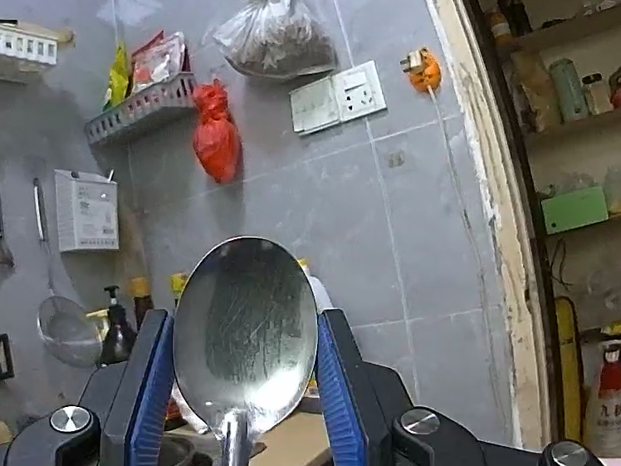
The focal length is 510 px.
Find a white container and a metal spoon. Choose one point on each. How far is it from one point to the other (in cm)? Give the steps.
White container: at (87, 200), depth ≈ 97.6 cm
Metal spoon: at (244, 324), depth ≈ 11.7 cm
Offset in the image plane ≈ 29.6 cm
Depth offset = 97.6 - 11.7 = 85.9 cm
Distance = sqrt(offset in the image plane^2 + depth offset^2) = sqrt(29.6^2 + 85.9^2) = 90.9 cm
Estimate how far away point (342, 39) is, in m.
0.852
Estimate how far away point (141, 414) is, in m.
0.085
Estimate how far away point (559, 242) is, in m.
1.663
